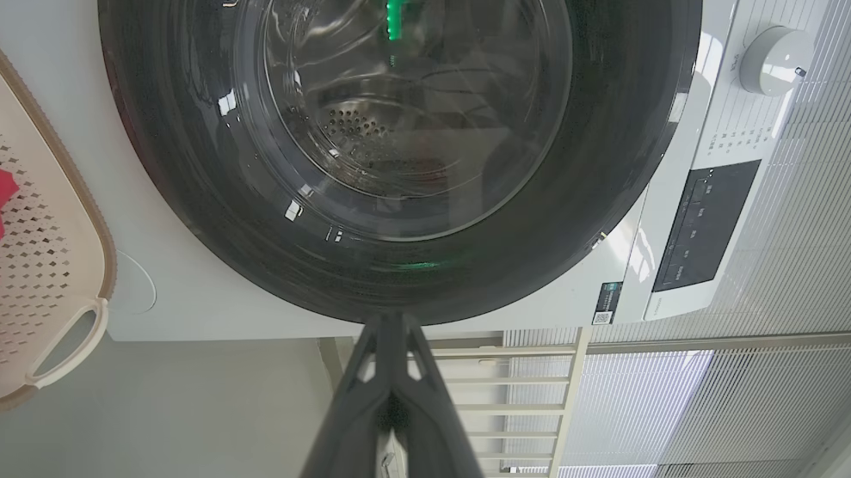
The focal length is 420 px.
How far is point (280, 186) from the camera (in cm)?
43.2
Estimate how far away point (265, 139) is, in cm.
42.7
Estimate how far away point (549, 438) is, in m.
1.66
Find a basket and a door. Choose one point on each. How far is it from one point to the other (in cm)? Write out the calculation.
Basket: pixel (55, 205), depth ≈ 40.9 cm
Door: pixel (613, 172), depth ≈ 36.4 cm
Gap in the image plane ≈ 52.8 cm
Depth gap = 40.9 - 36.4 = 4.5 cm
Total distance = √(gap in the image plane² + depth gap²) = √(52.8² + 4.5²) = 53.0 cm
